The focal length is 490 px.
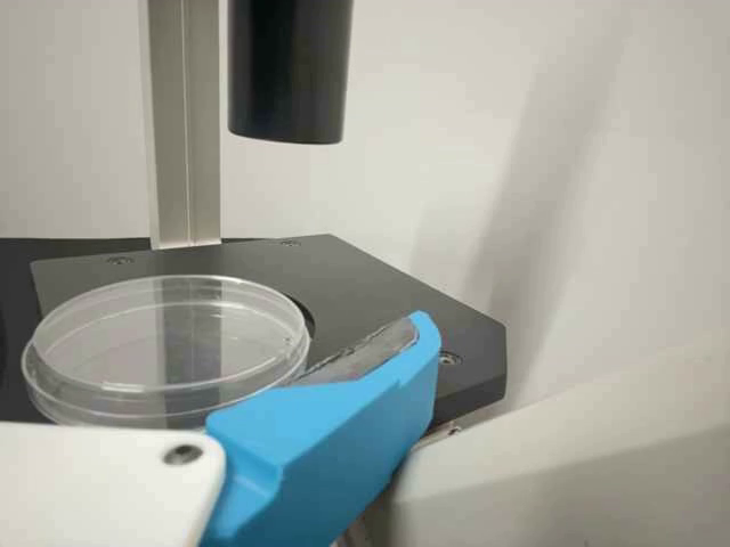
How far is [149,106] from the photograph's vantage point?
28.3 centimetres

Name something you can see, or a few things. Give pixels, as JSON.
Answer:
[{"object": "stage", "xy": [376, 292]}, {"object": "dish", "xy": [164, 343]}, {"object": "lens", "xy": [286, 70]}]
